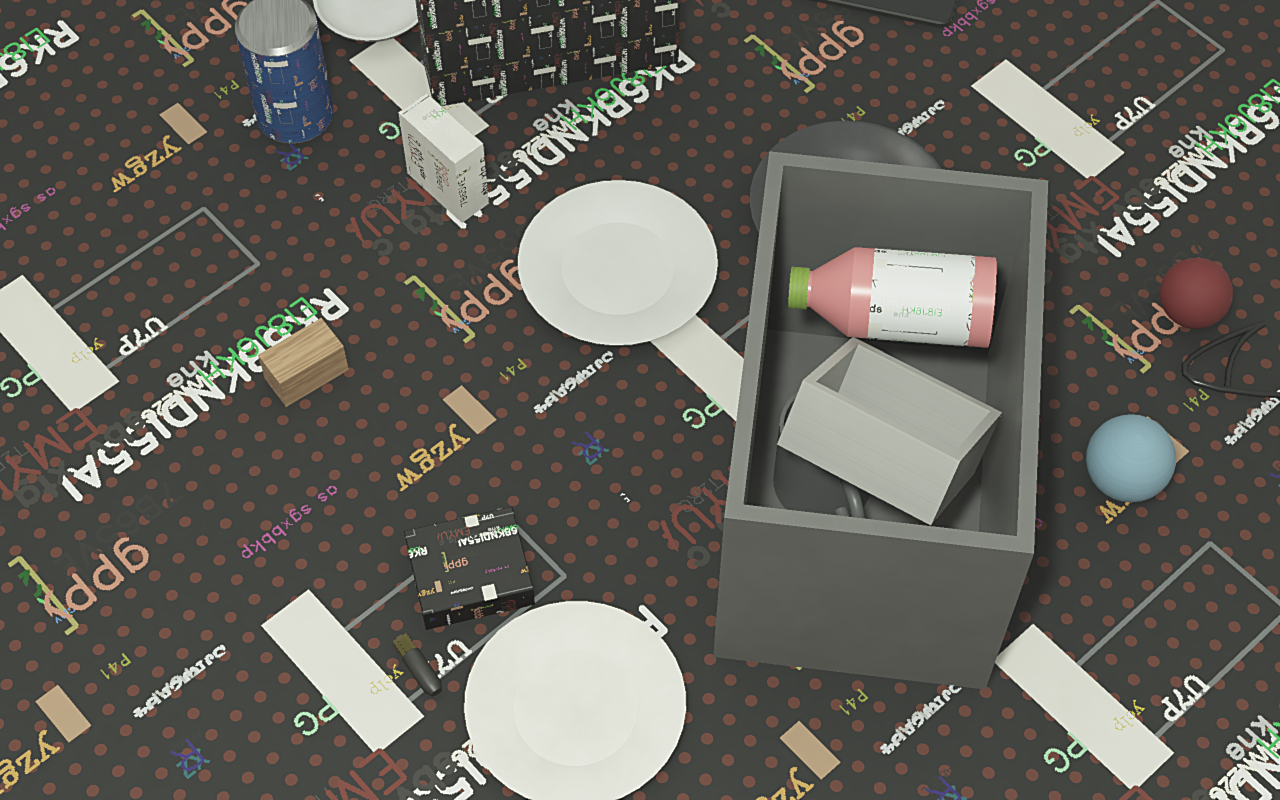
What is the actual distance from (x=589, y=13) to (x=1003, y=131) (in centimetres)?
36.8

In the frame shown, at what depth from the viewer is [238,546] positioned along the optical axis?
1.616 m

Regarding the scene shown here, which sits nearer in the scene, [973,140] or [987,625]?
[987,625]

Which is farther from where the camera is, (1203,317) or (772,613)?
(1203,317)

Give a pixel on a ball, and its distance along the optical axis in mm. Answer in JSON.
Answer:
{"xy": [1131, 458], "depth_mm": 1586}

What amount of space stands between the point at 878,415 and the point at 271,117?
63.3 centimetres

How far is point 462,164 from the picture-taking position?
1.709 m

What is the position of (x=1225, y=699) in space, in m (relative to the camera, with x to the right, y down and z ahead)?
(0.427, 0.218, 1.554)

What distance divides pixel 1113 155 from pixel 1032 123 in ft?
0.242

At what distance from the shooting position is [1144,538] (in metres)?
1.621

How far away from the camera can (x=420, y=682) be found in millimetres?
1547

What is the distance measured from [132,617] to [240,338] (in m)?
0.253

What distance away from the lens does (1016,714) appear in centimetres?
154.7

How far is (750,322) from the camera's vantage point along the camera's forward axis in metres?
1.459

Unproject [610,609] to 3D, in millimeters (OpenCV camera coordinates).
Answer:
(-22, 155, 1573)

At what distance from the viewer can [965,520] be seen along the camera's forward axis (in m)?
1.625

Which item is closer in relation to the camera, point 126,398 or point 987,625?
point 987,625

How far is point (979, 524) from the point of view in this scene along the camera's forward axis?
5.318 ft
